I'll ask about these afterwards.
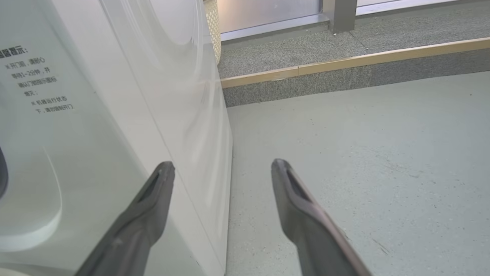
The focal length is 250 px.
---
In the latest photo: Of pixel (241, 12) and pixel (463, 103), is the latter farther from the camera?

no

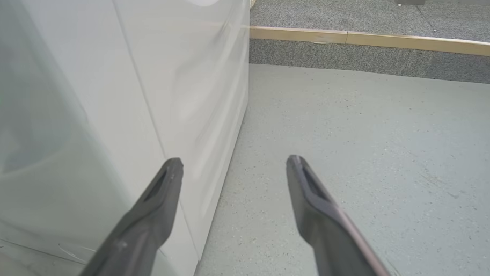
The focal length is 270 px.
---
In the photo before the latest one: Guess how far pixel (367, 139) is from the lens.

29.3 inches

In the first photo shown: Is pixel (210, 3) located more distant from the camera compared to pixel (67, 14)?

yes

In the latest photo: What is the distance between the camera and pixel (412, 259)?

17.6 inches

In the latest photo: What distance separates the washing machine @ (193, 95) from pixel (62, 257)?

13.9 inches

